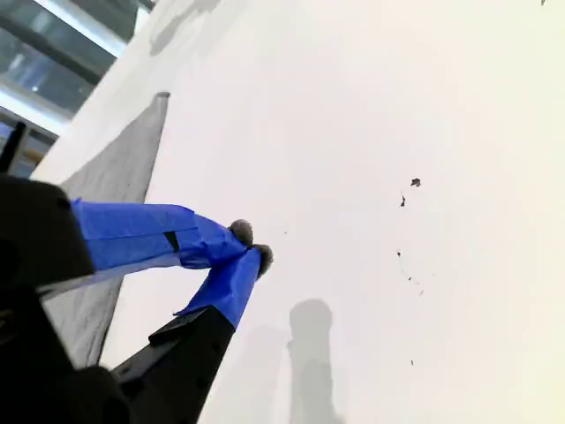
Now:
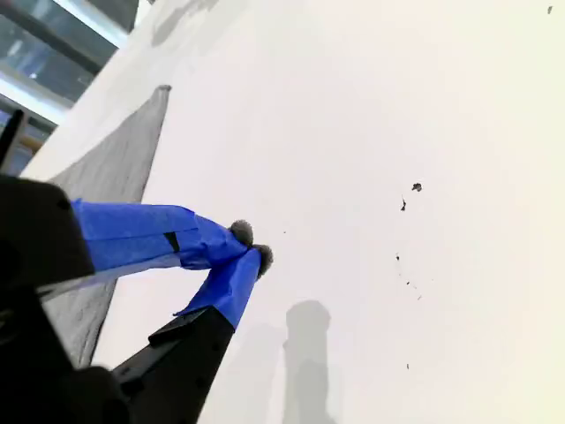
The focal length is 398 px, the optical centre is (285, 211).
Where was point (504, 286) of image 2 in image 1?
[506, 278]
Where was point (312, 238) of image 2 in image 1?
[312, 237]
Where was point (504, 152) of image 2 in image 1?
[502, 144]
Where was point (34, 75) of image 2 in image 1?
[36, 88]
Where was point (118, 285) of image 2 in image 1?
[122, 292]
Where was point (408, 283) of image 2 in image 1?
[409, 278]
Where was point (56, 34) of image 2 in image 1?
[55, 46]
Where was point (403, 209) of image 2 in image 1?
[402, 205]
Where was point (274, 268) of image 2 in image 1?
[274, 268]
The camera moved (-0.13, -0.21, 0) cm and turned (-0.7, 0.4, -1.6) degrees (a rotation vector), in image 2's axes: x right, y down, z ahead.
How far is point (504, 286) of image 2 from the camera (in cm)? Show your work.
In image 1: (506, 278)
Lens distortion: small
Without the rotation = (506, 278) rotated by (0.7, -0.4, 1.6) degrees = (500, 279)
Parallax in y = 279 - 286 = -7 px, too small to triangulate
Depth ≈ 11.8 cm
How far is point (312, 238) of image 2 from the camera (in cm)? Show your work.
In image 1: (312, 237)
Lens distortion: small
Without the rotation = (312, 237) rotated by (0.7, -0.4, 1.6) degrees = (309, 233)
Parallax in y = 233 - 238 = -5 px, too small to triangulate
Depth ≈ 18.3 cm
